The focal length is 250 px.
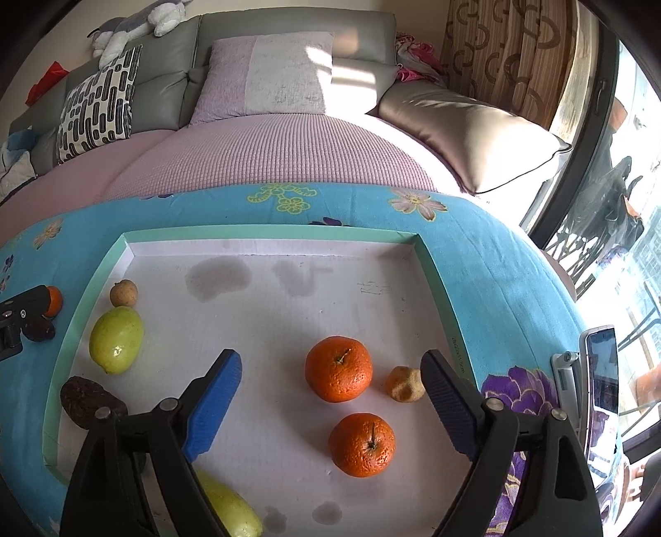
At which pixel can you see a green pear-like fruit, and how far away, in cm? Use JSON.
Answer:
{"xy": [116, 340], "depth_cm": 11.9}

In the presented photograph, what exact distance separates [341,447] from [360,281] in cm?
13.5

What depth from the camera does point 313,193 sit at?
297 mm

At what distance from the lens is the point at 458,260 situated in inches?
9.56

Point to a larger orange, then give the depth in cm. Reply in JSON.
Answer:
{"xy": [339, 369], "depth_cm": 12.9}

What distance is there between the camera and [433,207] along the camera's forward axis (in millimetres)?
308

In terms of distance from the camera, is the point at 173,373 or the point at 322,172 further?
the point at 322,172

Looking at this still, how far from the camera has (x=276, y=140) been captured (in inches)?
15.68

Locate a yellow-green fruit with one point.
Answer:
(231,510)

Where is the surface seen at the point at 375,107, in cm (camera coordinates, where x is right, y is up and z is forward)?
(15.8, 60.6, 70.7)

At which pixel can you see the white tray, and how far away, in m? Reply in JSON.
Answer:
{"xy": [289, 289], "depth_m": 0.200}

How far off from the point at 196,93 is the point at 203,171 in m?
0.603

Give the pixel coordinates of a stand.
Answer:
[567, 386]

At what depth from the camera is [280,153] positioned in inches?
14.69

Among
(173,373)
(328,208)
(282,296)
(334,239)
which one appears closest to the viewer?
(173,373)

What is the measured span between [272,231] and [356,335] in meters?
0.110

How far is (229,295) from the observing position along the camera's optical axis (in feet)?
0.623

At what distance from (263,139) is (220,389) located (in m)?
0.447

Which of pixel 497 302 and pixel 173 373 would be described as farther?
pixel 497 302

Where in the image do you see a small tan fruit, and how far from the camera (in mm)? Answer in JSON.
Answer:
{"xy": [406, 383], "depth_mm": 136}

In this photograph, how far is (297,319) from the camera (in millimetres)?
183

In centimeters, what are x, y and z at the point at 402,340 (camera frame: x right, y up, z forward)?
(5.4, -4.2, 17.9)

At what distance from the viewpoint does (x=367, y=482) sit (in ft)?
0.372
